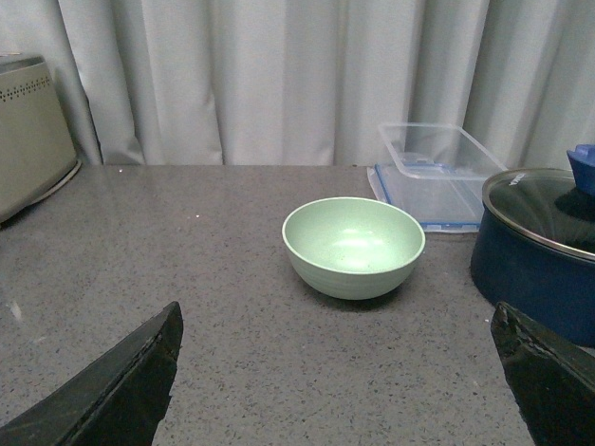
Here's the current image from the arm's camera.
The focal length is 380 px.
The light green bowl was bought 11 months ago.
- is the dark blue pot at [545, 245] further away than 100 mm from cam
Return a boolean.
- True
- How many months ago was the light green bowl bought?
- The light green bowl was bought 11 months ago.
- Estimate how far the point at [232, 356] lies from the point at [500, 211] in the physical scene. Measure in mm. Use a full sentence.
- The real-world distance between the point at [500, 211] and the point at [232, 356] is approximately 267 mm.
- Estimate the distance that separates the point at [372, 369] and the dark blue pot at [545, 245]. Measure in mm. Use a full sentence.
- The dark blue pot at [545, 245] lies at a distance from the point at [372, 369] of about 167 mm.
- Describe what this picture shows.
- A robot's gripper is over a speckled grey-brown surface with several household items on it, in front of a pale curtain.
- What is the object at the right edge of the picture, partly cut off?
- It is a dark blue pot with a lid.
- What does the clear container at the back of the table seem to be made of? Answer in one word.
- Plastic
